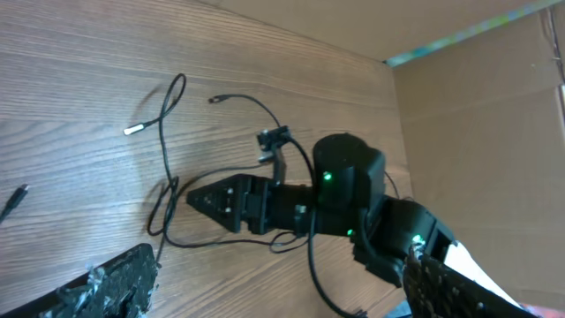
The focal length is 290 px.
Question: In this image, which is closer: the point at (403,31) or the point at (337,177)?
Answer: the point at (337,177)

Question: Looking at this photo, what's the depth of the point at (368,210), in meters?
Answer: roughly 0.290 metres

Question: how about the point at (186,301), is it farther than 0.3 metres from the camera
Answer: yes

Question: How much is the distance from the point at (368,210) to the point at (523,109), in meters?
Answer: roughly 0.808 metres

Question: In three-dimensional space, how far apart are the point at (428,159) and the point at (293,106), in meters?
Answer: roughly 0.586 metres

Question: Tell me the distance from the viewpoint to the point at (293,106). Use meters.
Answer: roughly 0.703 metres

